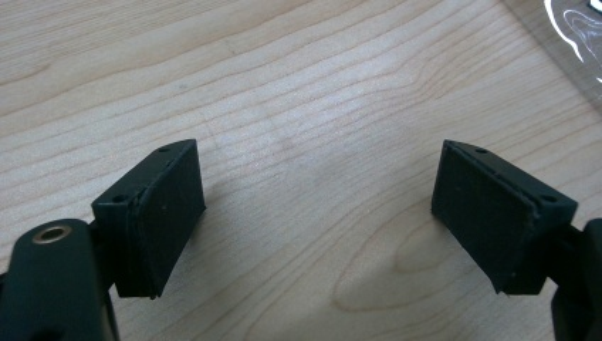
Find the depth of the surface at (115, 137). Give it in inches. 4.4 inches
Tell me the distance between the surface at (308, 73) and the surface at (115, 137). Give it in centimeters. 7.7 centimeters
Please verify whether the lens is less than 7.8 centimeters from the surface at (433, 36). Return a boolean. False
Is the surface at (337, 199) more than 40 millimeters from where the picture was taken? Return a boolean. True
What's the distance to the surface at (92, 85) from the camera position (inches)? 4.8 inches
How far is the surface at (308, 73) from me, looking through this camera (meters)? 0.126 meters
